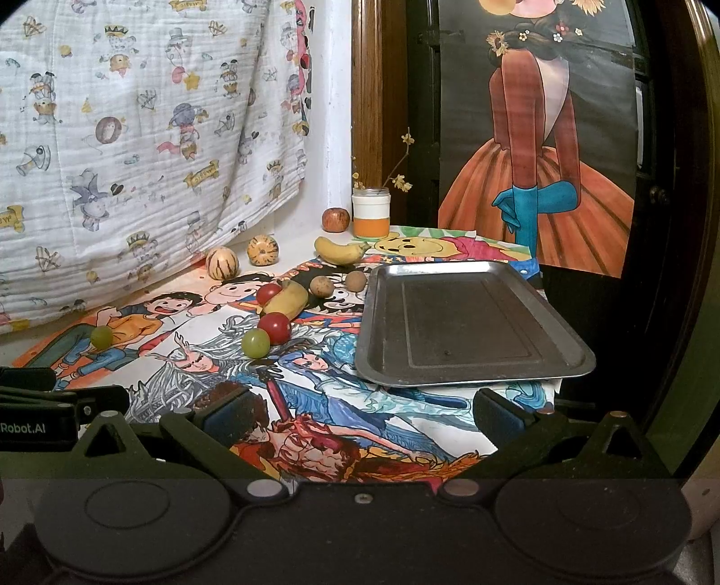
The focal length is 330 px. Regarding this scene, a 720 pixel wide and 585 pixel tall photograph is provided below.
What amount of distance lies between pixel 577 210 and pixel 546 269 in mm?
201

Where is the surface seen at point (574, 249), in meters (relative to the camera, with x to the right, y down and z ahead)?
(0.608, -0.175, 0.825)

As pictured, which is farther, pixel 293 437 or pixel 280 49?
pixel 280 49

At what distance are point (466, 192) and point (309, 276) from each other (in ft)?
2.048

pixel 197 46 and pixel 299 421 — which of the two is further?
pixel 197 46

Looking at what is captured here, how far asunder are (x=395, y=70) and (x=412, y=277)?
63.9 cm

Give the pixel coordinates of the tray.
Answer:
(473, 324)

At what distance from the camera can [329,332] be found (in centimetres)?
32.8

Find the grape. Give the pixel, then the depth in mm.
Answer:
[255, 343], 274 mm

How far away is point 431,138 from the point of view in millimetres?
867

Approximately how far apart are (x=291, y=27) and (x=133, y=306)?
0.605 m

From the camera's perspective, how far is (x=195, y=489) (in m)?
0.050

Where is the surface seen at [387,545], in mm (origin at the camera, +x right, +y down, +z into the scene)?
(4, 35, 42)

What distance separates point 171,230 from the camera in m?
0.400

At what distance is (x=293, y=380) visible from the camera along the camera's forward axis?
0.243 meters

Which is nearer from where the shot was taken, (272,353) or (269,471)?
(269,471)

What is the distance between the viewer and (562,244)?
2.740 ft

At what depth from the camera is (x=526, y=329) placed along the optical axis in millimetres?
316

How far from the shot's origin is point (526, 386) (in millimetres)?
239
